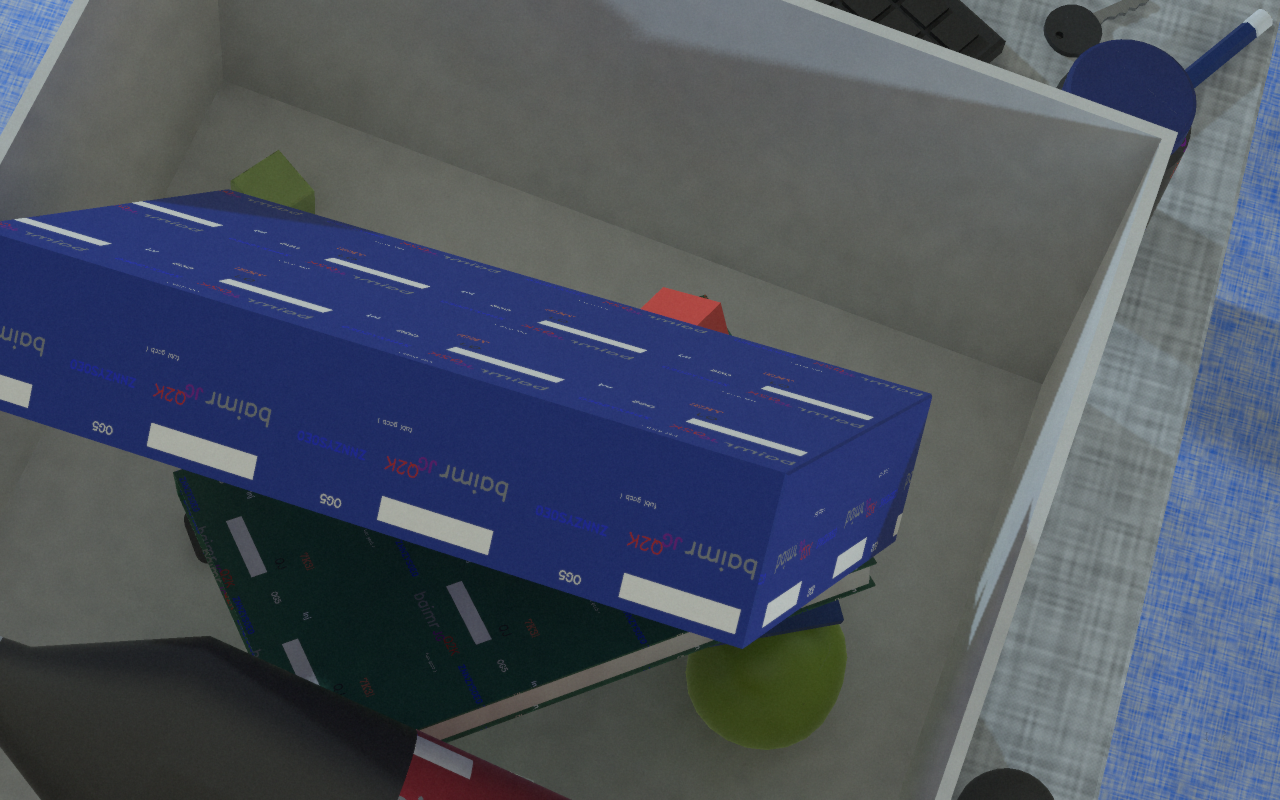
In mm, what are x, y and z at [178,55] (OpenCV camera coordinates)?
(-194, -145, 1281)

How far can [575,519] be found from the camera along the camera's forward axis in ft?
3.11

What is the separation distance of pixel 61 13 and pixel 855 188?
1079 millimetres

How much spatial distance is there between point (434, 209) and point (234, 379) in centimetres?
38.2

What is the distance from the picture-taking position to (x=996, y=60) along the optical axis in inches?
55.70

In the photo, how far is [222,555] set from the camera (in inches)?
45.28

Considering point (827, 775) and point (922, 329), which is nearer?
point (827, 775)

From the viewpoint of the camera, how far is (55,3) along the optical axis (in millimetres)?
2195

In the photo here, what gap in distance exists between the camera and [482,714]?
1.11 meters

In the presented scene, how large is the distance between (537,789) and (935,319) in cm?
36.8

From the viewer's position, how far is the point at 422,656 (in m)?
1.12

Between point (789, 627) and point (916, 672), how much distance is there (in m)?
0.10

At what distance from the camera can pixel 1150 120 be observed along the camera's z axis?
1.27 m

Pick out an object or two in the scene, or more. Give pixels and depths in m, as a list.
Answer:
- key [1081,26]: 1.423 m

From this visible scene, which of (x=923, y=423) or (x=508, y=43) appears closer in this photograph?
(x=923, y=423)

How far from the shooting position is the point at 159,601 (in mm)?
1264

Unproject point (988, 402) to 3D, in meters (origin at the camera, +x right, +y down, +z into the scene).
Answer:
(0.153, 0.001, 1.336)

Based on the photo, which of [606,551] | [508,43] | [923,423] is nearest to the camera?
[606,551]
